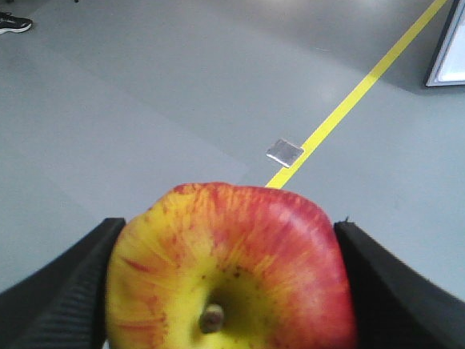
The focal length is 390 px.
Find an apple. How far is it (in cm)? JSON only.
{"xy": [230, 270], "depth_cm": 9.7}
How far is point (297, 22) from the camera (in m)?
2.186
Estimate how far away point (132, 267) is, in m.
0.096
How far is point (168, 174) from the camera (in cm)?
158.5
